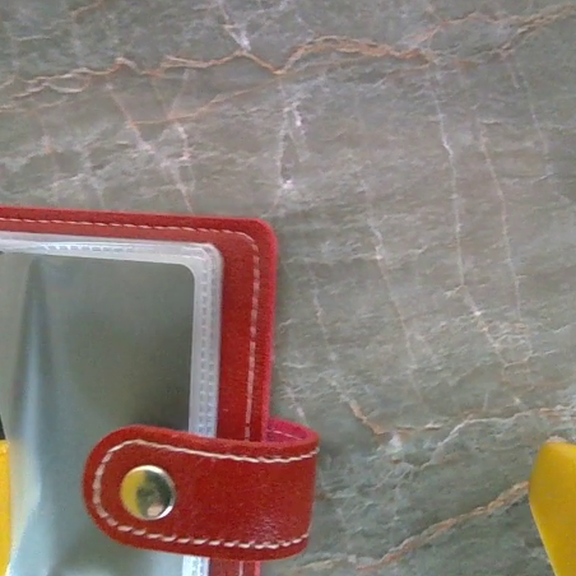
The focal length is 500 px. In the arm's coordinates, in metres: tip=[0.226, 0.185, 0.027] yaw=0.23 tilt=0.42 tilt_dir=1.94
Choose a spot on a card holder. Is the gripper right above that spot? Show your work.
Card holder: at (242, 482)
Going straight down, the gripper lands at: (282, 467)
Offset right in the picture ≈ -0.007 m
Offset up in the picture ≈ -0.002 m
Picture right, in the arm's axes = (cos(yaw), sin(yaw)) = (cos(0.23), sin(0.23)) = (0.974, 0.228)
Picture up, in the arm's axes = (-sin(yaw), cos(yaw)) = (-0.228, 0.974)
Move = offset right × picture right + offset up × picture up = -0.007 × (0.974, 0.228) + (-0.002) × (-0.228, 0.974) = (-0.006, -0.004) m
Goal = tip + move = (0.226, 0.185) + (-0.006, -0.004) = (0.220, 0.181) m
Length of the move = √((-0.006)² + (-0.004)²) = 0.007 m
Lined up (within 0.02 m)? 0.007 < 0.02, so yes
